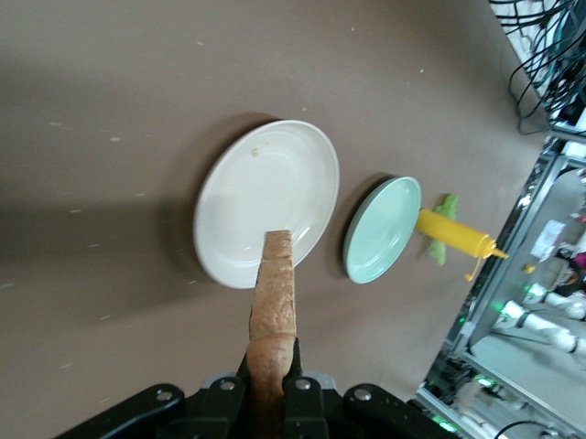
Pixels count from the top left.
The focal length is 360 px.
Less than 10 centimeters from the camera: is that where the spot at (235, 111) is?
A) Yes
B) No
B
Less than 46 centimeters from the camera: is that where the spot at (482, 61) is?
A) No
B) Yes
A
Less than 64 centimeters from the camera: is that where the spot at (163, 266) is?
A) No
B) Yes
B
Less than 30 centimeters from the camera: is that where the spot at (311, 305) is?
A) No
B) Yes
A
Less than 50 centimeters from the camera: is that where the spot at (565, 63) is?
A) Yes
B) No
B
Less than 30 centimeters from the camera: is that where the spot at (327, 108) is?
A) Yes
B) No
B
